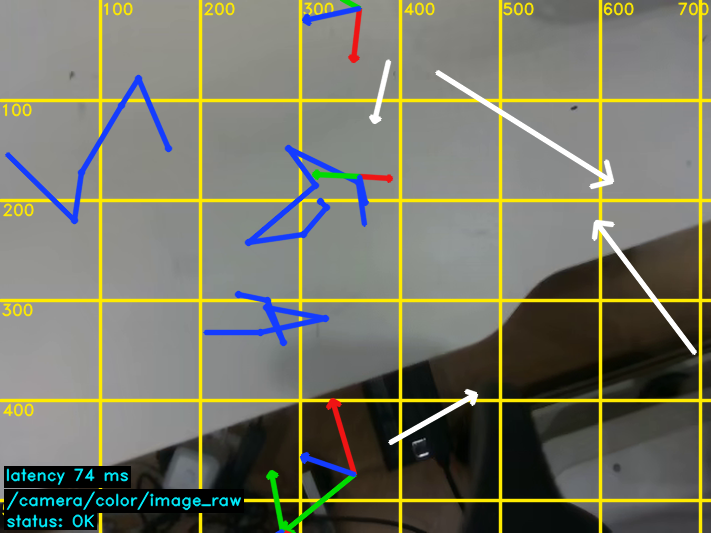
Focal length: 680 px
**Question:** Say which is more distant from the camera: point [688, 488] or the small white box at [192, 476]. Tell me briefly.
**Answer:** The small white box at [192, 476] is further.

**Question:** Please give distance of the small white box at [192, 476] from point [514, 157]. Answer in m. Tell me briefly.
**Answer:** Roughly 1.019 m in a straight line.

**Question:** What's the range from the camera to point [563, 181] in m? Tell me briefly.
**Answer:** Close to 0.402 m.

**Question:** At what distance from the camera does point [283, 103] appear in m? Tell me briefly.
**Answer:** It's 0.408 m away.

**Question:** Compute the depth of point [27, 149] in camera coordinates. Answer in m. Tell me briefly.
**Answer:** Somewhere near 0.411 m.

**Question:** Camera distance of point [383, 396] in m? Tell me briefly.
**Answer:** 1.248 m from the camera.

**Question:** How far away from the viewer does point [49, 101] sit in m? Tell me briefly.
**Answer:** Close to 0.412 m.

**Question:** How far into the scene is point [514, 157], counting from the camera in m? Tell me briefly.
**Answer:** Point [514, 157] sits about 0.403 m away.

